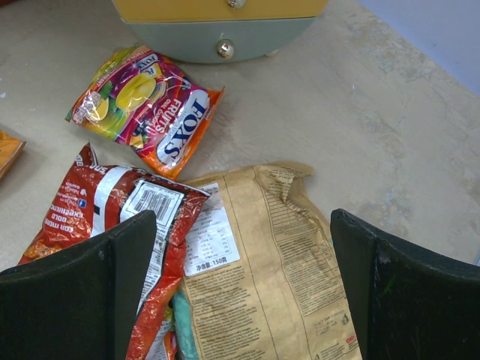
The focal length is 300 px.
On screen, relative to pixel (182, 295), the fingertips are higher.
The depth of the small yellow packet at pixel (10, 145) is 12.5 in.
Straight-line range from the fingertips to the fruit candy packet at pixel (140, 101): 9.8 in.
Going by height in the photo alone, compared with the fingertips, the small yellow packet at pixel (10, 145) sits higher.
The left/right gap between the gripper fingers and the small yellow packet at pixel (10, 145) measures 10.0 in to the left.
